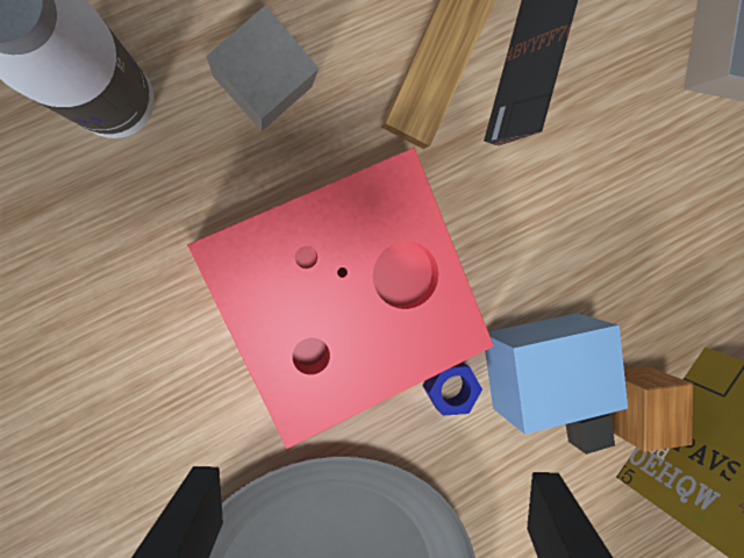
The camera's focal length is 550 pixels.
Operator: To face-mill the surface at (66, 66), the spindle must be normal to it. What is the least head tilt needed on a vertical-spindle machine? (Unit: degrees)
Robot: 71°
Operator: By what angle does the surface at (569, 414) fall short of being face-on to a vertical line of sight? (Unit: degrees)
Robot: 0°
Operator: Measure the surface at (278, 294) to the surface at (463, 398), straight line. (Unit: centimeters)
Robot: 14.6 centimetres
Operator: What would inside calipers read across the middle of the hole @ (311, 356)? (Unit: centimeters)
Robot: 2.2 centimetres
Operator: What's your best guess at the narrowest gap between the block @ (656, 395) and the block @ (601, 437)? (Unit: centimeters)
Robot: 0.6 centimetres
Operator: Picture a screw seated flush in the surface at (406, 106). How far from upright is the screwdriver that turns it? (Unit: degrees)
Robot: 0°
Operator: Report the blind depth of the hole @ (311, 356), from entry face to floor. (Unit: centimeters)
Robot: 2.3 centimetres
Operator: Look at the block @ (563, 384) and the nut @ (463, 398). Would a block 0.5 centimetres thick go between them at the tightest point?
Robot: yes
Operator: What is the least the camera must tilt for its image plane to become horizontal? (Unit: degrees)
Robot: 13°
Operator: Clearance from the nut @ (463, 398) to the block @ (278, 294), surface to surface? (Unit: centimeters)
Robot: 0.5 centimetres
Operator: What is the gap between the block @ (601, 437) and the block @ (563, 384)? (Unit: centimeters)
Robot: 1.5 centimetres
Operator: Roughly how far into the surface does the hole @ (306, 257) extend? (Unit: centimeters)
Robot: 0.7 centimetres
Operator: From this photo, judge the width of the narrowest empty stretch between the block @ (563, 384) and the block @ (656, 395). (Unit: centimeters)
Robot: 1.4 centimetres
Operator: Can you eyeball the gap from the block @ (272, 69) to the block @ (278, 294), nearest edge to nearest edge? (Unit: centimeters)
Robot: 4.6 centimetres
